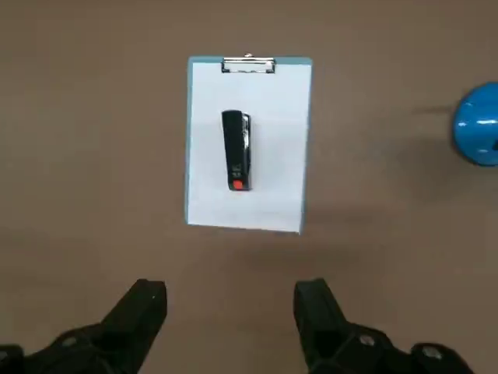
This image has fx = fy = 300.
The width across the white rectangular paper sheet works out to 21.6 cm.
